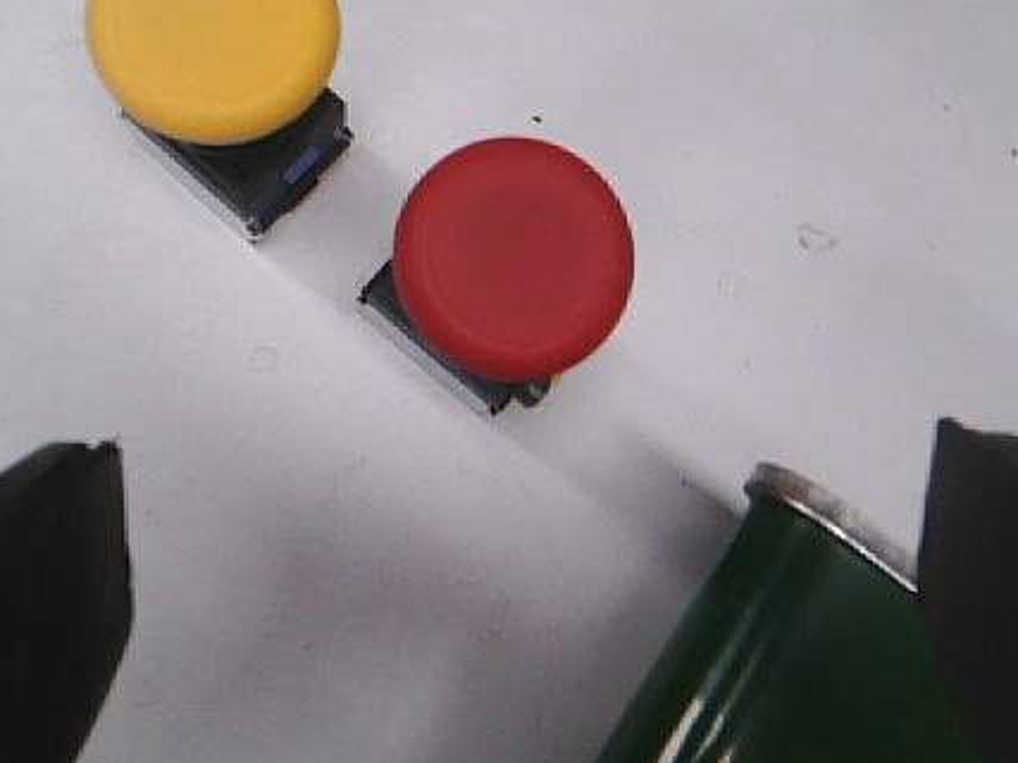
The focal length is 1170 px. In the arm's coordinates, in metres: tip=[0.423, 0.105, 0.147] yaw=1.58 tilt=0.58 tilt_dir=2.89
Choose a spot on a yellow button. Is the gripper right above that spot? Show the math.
Yellow button: pixel (215, 10)
Spot straight below the gripper: (396, 528)
Gap right in the image: about -0.039 m
Gap up in the image: about 0.080 m
Image right, in the arm's axes = (cos(yaw), sin(yaw)) = (cos(1.58), sin(1.58)) = (-0.009, 1.000)
Image up, in the arm's axes = (-sin(yaw), cos(yaw)) = (-1.000, -0.009)
Move = gap right * image right + gap up * image up = -0.039 * (-0.009, 1.000) + 0.080 * (-1.000, -0.009) = (-0.080, -0.040) m
Target = tip + move = (0.423, 0.105) + (-0.080, -0.040) = (0.343, 0.065) m
Distance to move = sqrt((-0.080)^2 + (-0.040)^2) = 0.089 m
Lined up (within 0.02 m)? 0.089 >= 0.02, so no
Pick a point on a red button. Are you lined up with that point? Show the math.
Red button: pixel (511, 256)
Spot straight below the gripper: (396, 528)
Gap right in the image: about 0.008 m
Gap up in the image: about 0.044 m
Image right, in the arm's axes = (cos(yaw), sin(yaw)) = (cos(1.58), sin(1.58)) = (-0.009, 1.000)
Image up, in the arm's axes = (-sin(yaw), cos(yaw)) = (-1.000, -0.009)
Move = gap right * image right + gap up * image up = 0.008 * (-0.009, 1.000) + 0.044 * (-1.000, -0.009) = (-0.044, 0.008) m
Target = tip + move = (0.423, 0.105) + (-0.044, 0.008) = (0.379, 0.113) m
Distance to move = sqrt((-0.044)^2 + 0.008^2) = 0.045 m
Lined up (within 0.02 m)? 0.045 >= 0.02, so no
